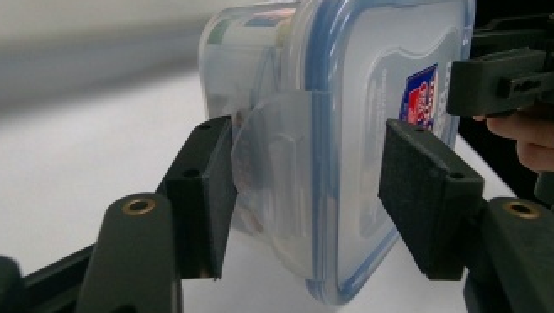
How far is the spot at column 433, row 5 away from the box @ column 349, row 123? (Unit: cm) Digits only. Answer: 7.1
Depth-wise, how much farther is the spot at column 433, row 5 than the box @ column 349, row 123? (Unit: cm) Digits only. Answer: 3.3
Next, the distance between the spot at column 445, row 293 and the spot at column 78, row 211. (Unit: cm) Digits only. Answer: 25.6
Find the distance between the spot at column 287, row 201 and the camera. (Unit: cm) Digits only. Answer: 11.2
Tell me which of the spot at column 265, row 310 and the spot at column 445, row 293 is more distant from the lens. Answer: spot at column 445, row 293
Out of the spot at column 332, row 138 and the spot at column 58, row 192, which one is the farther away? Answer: spot at column 58, row 192
